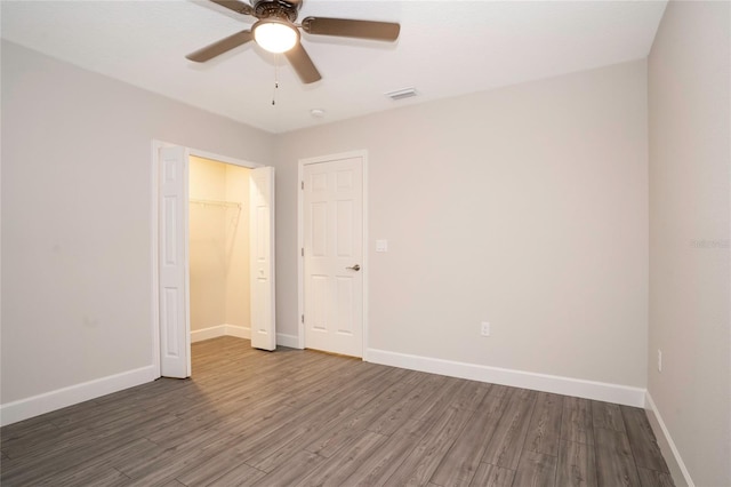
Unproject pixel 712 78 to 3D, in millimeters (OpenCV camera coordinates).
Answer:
(1477, -703, 1539)

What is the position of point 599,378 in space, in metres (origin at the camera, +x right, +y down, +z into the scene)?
(1.91, 1.11, 2.96)

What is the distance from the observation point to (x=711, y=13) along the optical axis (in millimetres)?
1546

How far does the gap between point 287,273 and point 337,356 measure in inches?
49.1

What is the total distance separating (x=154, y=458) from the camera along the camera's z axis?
2.19m

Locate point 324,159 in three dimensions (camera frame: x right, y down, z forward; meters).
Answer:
(-0.50, -1.03, 4.41)

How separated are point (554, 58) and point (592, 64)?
1.18 feet

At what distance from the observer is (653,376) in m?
2.59

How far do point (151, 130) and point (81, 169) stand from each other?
0.74m

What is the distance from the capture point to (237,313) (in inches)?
207

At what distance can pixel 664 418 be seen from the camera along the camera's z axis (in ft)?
7.41

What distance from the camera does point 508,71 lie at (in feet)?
10.1

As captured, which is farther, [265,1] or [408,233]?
[408,233]

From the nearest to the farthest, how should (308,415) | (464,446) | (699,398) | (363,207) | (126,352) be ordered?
(699,398)
(464,446)
(308,415)
(126,352)
(363,207)

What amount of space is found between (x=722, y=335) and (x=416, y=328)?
2.59 m

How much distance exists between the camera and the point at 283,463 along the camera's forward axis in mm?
2129

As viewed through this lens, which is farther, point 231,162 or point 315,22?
point 231,162

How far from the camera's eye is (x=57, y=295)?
2869 millimetres

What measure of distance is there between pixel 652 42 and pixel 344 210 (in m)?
3.06

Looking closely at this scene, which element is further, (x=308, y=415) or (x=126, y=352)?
(x=126, y=352)

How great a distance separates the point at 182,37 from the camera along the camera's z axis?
2.58 m

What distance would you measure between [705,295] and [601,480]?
1.14m

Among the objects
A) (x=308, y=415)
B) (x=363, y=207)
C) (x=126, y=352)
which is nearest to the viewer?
(x=308, y=415)
